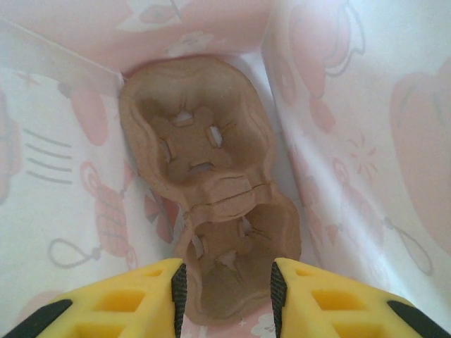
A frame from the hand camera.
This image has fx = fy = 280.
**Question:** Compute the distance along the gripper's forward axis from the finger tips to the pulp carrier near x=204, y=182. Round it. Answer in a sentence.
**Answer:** For the fingertips to be even with the pulp carrier near x=204, y=182, the arm must advance 0.10 meters.

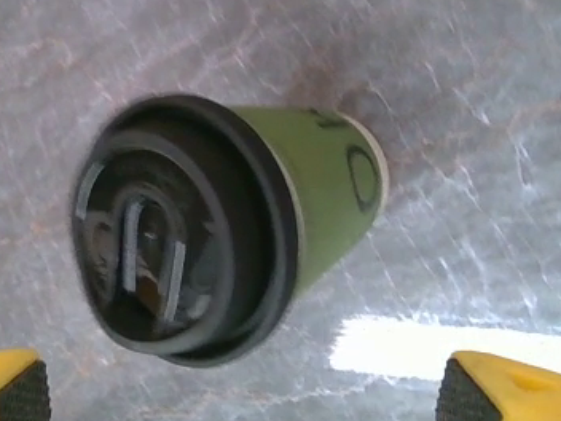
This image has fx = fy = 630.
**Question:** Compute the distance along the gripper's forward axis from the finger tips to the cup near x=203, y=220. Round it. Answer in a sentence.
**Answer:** For the fingertips to be even with the cup near x=203, y=220, the arm must advance 0.09 meters.

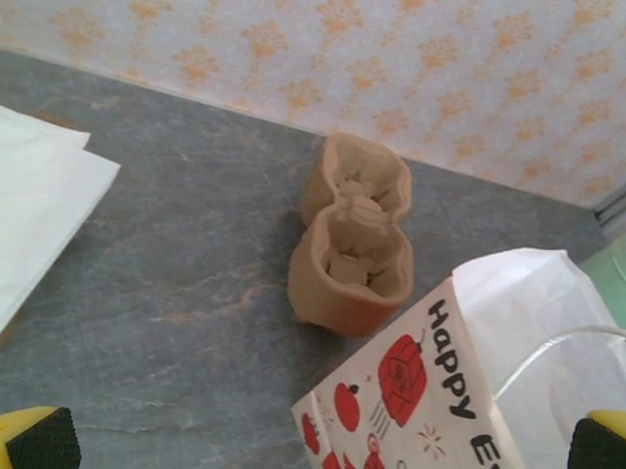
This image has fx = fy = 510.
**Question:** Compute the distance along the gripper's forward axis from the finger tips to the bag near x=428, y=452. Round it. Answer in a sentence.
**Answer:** For the fingertips to be even with the bag near x=428, y=452, the arm must advance 0.14 meters.

